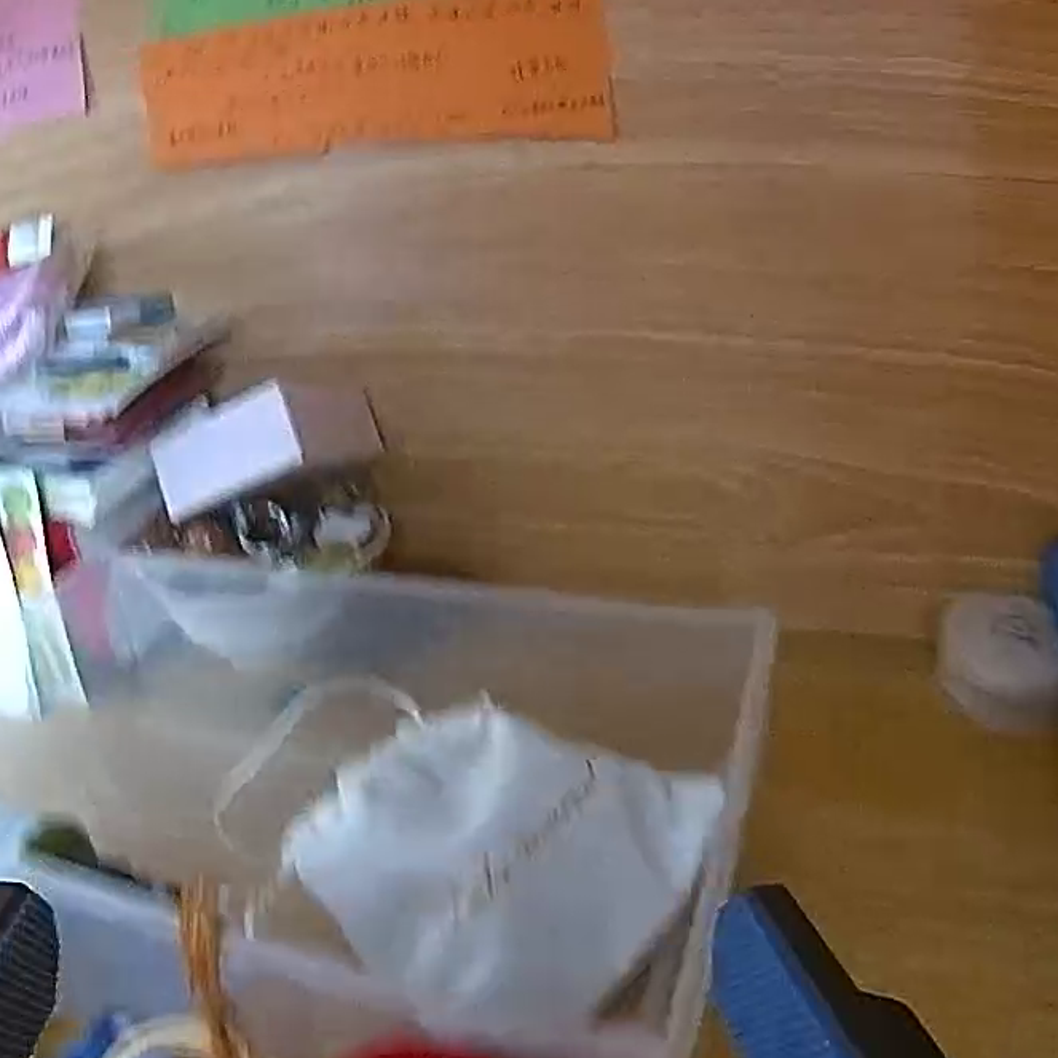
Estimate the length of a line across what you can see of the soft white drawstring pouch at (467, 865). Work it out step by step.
Real size: about 10.3 cm
Edges: (307, 809), (657, 933)
Size in the image = sqrt((657 - 307)^2 + (933 - 809)^2) = 371 px
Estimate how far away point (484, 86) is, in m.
0.342
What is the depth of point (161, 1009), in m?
0.240
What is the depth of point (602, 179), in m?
0.347
